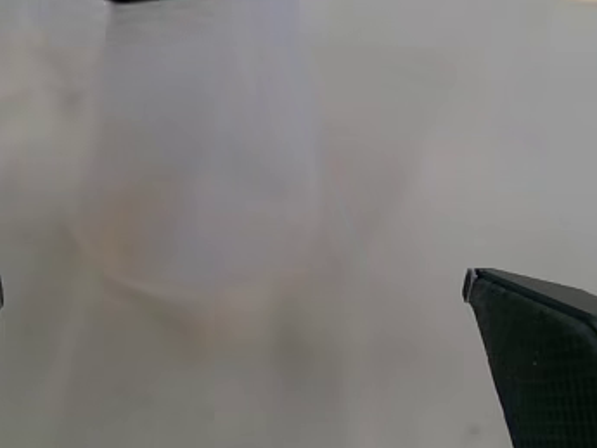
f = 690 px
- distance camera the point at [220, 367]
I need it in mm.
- 205 mm
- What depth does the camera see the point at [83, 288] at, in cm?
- 22.4 cm
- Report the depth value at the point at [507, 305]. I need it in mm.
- 96 mm
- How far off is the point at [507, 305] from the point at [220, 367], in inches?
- 4.9 in
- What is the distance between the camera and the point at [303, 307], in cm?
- 23.1 cm
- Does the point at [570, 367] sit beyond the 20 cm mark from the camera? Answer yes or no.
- no
